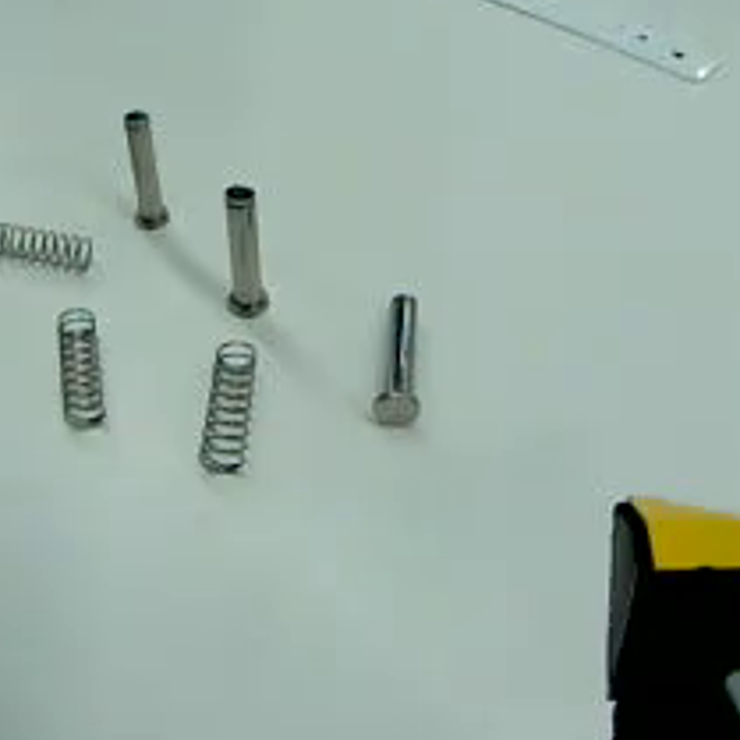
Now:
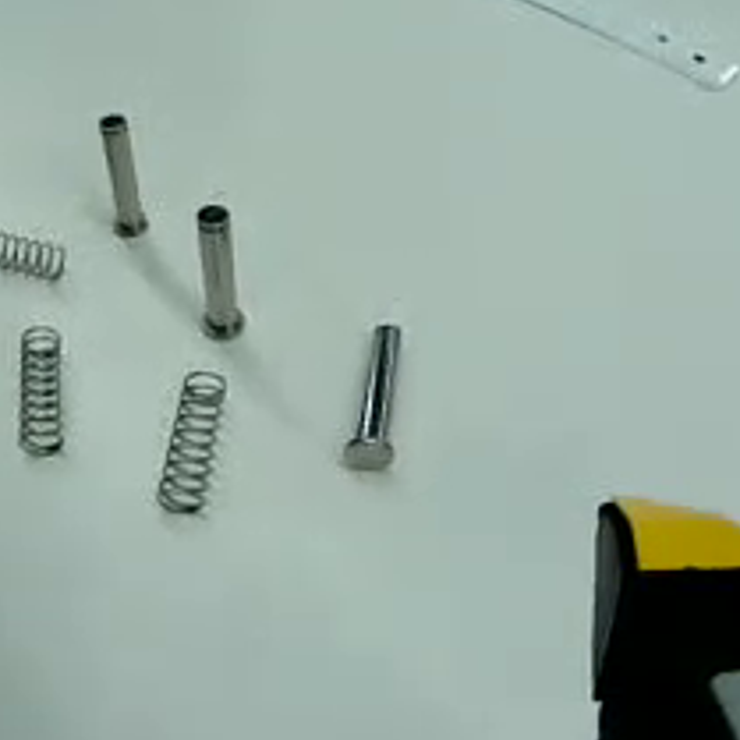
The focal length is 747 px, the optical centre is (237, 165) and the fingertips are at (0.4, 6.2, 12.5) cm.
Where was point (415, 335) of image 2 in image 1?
[428, 307]
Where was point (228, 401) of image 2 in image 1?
[259, 370]
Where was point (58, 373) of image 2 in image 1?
[95, 351]
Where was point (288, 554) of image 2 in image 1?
[316, 518]
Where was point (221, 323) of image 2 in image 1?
[246, 302]
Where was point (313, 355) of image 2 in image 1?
[335, 326]
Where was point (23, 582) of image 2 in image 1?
[69, 548]
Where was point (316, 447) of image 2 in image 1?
[345, 407]
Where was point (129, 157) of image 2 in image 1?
[151, 152]
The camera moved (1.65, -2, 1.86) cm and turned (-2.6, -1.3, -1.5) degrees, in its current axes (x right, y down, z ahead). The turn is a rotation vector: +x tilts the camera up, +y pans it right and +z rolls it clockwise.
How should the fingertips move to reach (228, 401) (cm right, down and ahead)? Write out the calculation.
Same point in image 1: (259, 370)
Lens distortion: small
Corrected for the turn = (259, 370) rotated by (2.6, 1.3, 1.5) degrees = (271, 335)
Disparity in y = 335 - 401 = -66 px
Pixels from centre = 335 - 165 = 170 px
Depth = (focal length × move down - pixels from centre × move ahead) / disparity = (747 × (-2) - 170 × 1.86) / (-66) = (-1494 - 316.2) / (-66) = -1810.2 / (-66) = 27.4 cm
Right of the camera ≈ -0.4 cm
Down from the camera ≈ 9.0 cm
From the fingertips = (right, down, depth) - fingertips = (-0.4, 9.0, 27.4) - (0.4, 6.2, 12.5) = (-0.8, 2.8, 14.9) cm
Between the fingers? no
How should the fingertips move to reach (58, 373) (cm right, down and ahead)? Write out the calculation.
Same point in image 1: (95, 351)
Lens distortion: small
Corrected for the turn = (95, 351) rotated by (2.6, 1.3, 1.5) degrees = (110, 311)
Disparity in y = 311 - 373 = -62 px
Pixels from centre = 311 - 165 = 146 px
Depth = (focal length × move down - pixels from centre × move ahead) / disparity = (747 × (-2) - 146 × 1.86) / (-62) = (-1494 - 271.56) / (-62) = -1765.56 / (-62) = 28.5 cm
Right of the camera ≈ -7.2 cm
Down from the camera ≈ 8.3 cm
From the fingertips = (right, down, depth) - fingertips = (-7.2, 8.3, 28.5) - (0.4, 6.2, 12.5) = (-7.6, 2.1, 16.0) cm
Between the fingers? no
